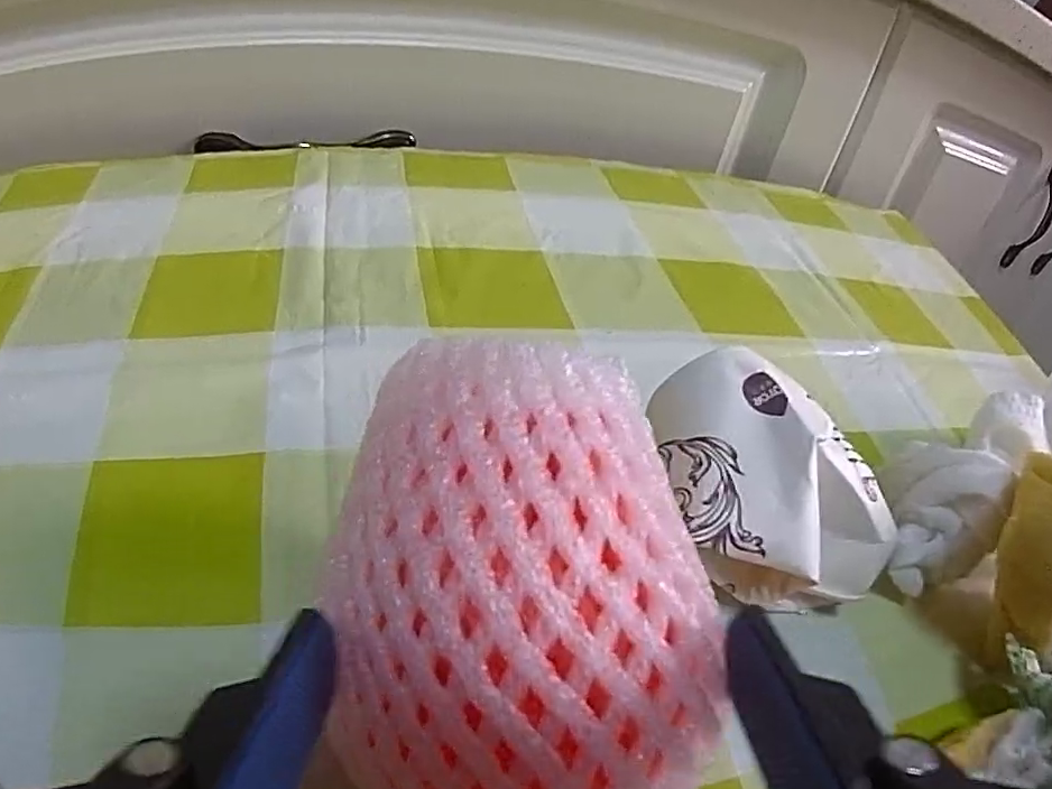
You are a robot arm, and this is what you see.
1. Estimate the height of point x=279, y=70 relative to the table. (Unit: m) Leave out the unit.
0.038
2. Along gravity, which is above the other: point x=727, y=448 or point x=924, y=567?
point x=727, y=448
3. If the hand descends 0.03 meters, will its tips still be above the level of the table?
Yep
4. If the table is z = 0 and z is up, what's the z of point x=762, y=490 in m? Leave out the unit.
0.042
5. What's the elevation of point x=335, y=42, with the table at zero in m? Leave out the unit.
0.055
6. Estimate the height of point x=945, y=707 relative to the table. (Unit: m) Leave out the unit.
0.000
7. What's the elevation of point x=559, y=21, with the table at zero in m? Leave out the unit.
0.077
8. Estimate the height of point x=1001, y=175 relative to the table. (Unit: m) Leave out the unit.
0.051
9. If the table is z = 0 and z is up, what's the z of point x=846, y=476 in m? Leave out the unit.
0.041
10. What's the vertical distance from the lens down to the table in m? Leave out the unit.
0.161
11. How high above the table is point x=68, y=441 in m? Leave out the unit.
0.000
